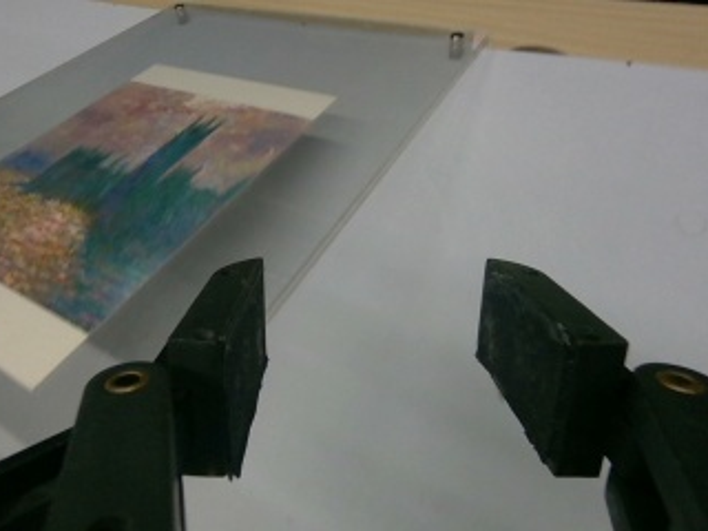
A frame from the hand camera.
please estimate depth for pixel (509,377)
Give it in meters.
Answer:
0.090 m
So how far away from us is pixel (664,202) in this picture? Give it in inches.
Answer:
8.1 in
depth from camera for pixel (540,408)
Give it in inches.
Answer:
3.1 in
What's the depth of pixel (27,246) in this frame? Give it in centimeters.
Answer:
18.0 cm
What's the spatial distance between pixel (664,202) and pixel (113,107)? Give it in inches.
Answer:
10.7 in
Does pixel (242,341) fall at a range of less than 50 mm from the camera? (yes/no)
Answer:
No
